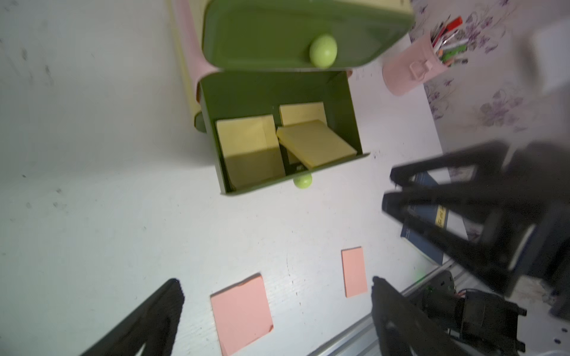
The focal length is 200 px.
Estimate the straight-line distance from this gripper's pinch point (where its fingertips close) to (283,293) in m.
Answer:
0.258

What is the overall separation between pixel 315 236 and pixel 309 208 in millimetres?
49

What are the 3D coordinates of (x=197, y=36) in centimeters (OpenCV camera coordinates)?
(-6.3, -9.7, 14.8)

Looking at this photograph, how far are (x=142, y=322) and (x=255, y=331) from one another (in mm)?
283

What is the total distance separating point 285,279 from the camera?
325mm

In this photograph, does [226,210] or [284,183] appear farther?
[284,183]

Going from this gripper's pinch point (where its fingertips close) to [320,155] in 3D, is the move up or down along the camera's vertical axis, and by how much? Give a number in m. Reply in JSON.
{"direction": "up", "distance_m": 0.074}

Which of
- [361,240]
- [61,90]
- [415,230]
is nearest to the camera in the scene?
[415,230]

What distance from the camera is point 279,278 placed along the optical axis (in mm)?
321

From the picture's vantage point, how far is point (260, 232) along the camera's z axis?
0.320 metres

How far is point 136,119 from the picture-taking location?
275 mm

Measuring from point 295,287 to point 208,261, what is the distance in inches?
5.80

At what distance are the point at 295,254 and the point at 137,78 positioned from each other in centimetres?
34.6

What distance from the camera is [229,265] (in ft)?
0.966

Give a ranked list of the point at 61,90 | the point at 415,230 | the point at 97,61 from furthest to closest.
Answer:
the point at 97,61, the point at 61,90, the point at 415,230

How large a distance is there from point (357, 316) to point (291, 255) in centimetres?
17.5

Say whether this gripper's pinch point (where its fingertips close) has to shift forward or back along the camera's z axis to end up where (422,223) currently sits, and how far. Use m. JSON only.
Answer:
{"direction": "forward", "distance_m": 0.048}

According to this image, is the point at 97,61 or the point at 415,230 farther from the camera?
the point at 97,61

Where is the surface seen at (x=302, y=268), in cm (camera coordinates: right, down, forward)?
(3.4, 14.8, 34.1)

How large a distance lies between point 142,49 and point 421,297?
2.217 feet

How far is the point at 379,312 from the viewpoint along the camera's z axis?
0.310 ft

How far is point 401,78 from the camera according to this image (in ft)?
1.613

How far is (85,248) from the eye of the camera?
23.3 cm

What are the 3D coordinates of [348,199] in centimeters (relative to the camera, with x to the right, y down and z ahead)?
(13.6, 4.5, 40.8)

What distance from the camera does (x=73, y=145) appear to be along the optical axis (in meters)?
0.243

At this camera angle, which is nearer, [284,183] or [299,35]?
[299,35]

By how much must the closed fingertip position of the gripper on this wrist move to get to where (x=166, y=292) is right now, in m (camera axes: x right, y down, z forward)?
(-0.047, -0.006, -0.014)
